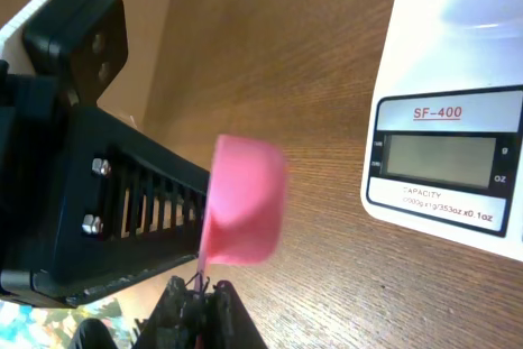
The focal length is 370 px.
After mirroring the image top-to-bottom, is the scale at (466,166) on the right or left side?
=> right
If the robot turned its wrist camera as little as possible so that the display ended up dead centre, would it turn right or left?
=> right
